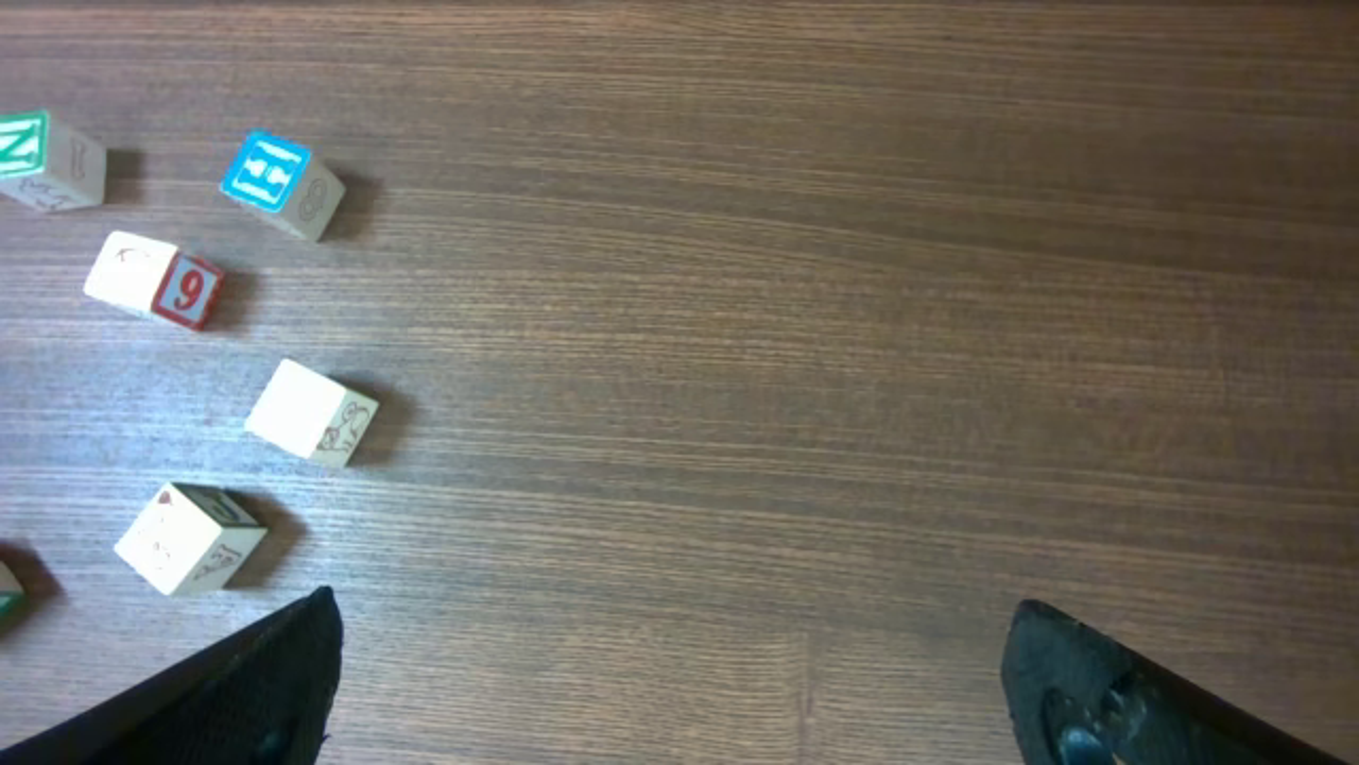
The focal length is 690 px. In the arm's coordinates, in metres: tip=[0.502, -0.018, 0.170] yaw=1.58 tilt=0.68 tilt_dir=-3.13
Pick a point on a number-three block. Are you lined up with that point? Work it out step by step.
Number-three block: at (281, 181)
Going straight down, the gripper lands at: (675, 582)
Offset right in the picture ~ -0.166 m
Offset up in the picture ~ 0.159 m
Picture right, in the arm's axes = (cos(yaw), sin(yaw)) = (cos(1.58), sin(1.58)) = (-0.009, 1.000)
Picture up, in the arm's axes = (-sin(yaw), cos(yaw)) = (-1.000, -0.009)
Move = offset right * picture right + offset up * picture up = -0.166 * (-0.009, 1.000) + 0.159 * (-1.000, -0.009) = (-0.158, -0.167) m
New position = tip + move = (0.502, -0.018) + (-0.158, -0.167) = (0.344, -0.185) m
Length of the move = sqrt((-0.158)**2 + (-0.167)**2) = 0.230 m
Lined up (within 0.02 m)? 0.230 >= 0.02, so no
